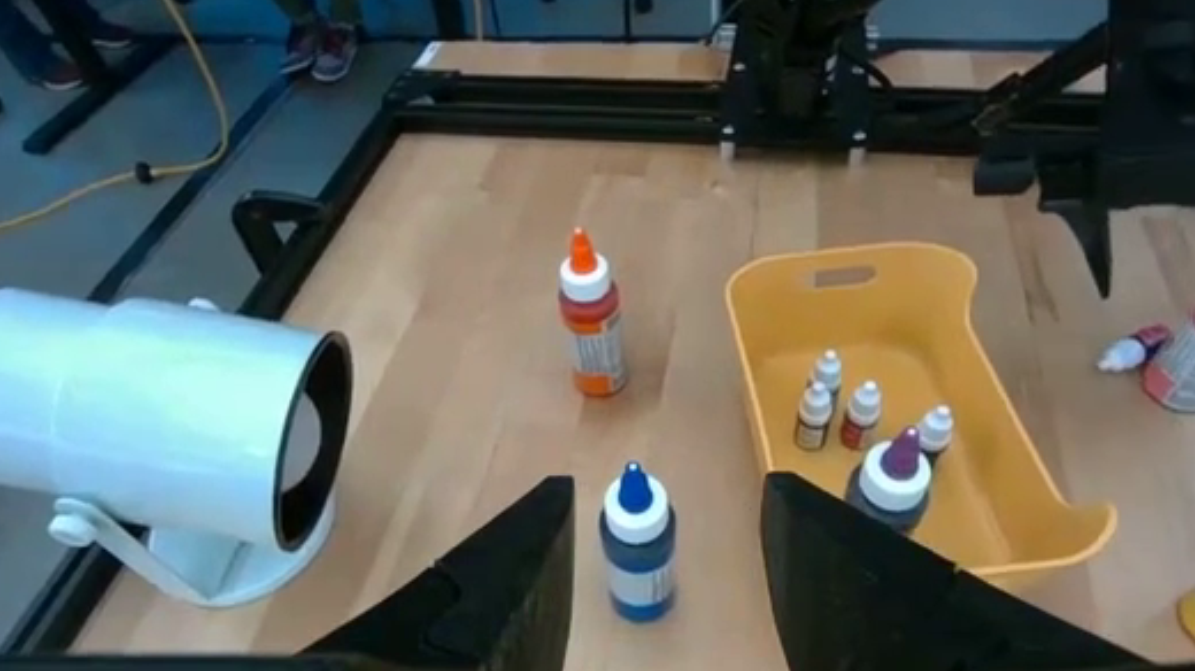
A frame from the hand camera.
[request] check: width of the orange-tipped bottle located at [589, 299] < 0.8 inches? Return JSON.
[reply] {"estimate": false}
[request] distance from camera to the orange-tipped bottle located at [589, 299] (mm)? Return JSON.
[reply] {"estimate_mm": 417}
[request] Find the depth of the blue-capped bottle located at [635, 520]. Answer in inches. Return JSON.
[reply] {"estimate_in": 12.3}
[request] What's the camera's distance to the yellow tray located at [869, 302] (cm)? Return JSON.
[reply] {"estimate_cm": 45.6}
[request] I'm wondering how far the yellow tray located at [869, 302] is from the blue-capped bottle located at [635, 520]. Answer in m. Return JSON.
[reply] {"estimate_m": 0.232}
